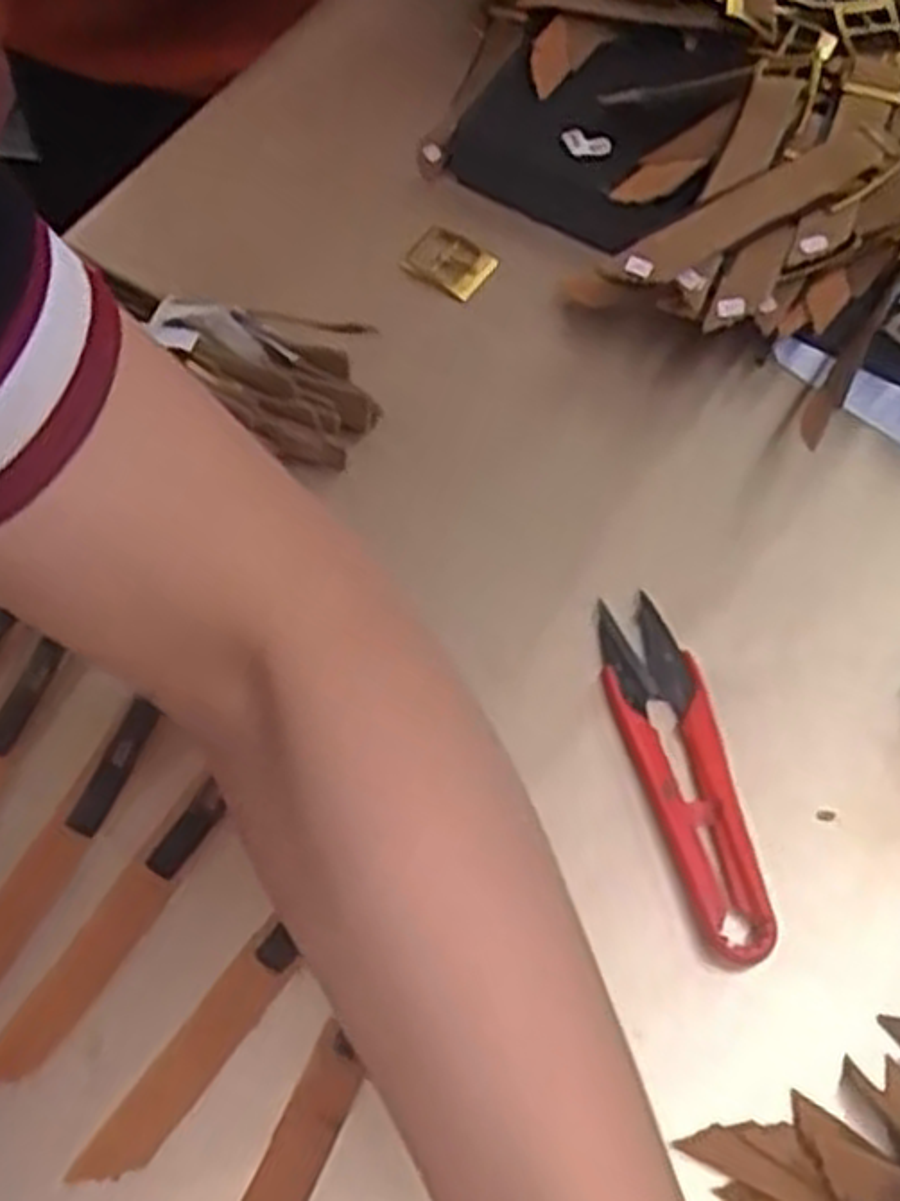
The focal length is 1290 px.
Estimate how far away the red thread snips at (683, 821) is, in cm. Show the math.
Edge pixels: (602, 601), (742, 969)
True size ≈ 12.0 cm
Size in pixels = √((742 - 602)² + (969 - 601)²) = 394 px
Depth = focal length · true size / size in pixels = 1290 · 12.0 / 394 = 39.3 cm
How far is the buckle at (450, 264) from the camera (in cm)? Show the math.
Edge pixels: (414, 242), (485, 283)
True size ≈ 3.1 cm
Size in pixels = √((485 - 414)² + (283 - 242)²) = 82 px
Depth = focal length · true size / size in pixels = 1290 · 3.1 / 82 = 48.8 cm
